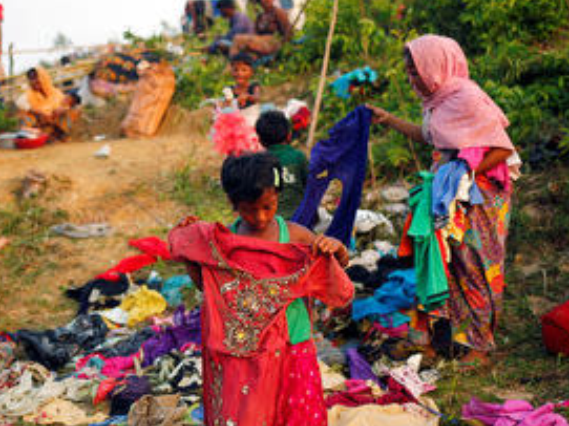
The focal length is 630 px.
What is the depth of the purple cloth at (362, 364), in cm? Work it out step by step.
Endpoints: (345, 349), (378, 383)
True size ≈ 31.1 cm
Size in pixels = √((378 - 345)² + (383 - 349)²) = 47 px
Depth = focal length × true size / size in pixels = 630 × 31.1 / 47 = 416.9 cm
